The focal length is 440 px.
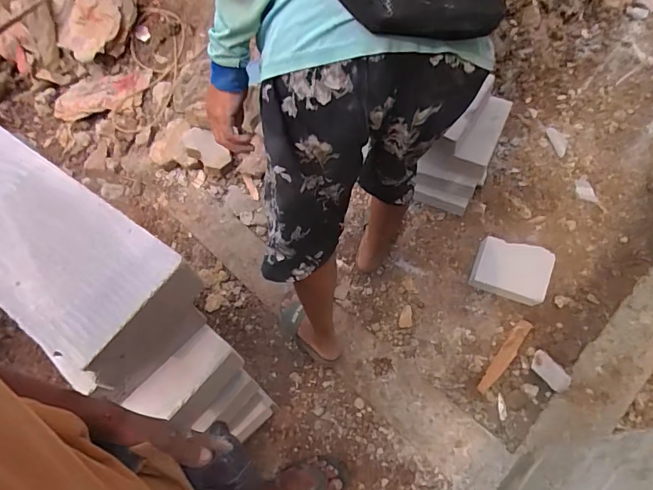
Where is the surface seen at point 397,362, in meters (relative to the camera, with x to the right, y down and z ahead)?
(0.221, 0.363, 1.350)

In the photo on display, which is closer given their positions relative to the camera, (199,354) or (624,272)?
(199,354)

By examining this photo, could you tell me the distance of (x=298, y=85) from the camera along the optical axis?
1.947 feet

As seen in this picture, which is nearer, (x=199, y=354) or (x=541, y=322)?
(x=199, y=354)

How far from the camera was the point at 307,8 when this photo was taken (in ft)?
1.83

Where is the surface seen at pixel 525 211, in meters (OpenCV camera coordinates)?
(0.718, -0.122, 1.567)

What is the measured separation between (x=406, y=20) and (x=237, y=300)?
1.18m

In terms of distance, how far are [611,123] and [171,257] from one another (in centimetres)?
189.8

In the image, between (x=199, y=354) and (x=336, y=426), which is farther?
(x=336, y=426)

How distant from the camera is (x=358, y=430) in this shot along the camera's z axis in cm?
127.5

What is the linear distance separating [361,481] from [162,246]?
0.93 meters

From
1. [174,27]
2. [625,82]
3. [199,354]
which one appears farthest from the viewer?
[174,27]

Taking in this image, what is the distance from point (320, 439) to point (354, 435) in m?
0.10

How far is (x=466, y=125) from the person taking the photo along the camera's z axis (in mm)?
1113

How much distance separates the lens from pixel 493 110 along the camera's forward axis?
120.1 cm

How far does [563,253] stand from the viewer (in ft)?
4.93

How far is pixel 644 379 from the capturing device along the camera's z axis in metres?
1.30

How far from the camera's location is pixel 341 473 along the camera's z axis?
119.5cm

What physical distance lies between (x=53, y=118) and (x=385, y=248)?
1698 mm

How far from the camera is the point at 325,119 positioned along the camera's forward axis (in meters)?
0.61

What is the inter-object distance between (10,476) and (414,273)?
130.9 centimetres

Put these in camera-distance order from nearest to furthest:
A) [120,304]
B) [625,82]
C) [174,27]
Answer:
[120,304] < [625,82] < [174,27]

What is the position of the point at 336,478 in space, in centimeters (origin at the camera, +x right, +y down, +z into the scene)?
(2.8, 63.5, 119.0)
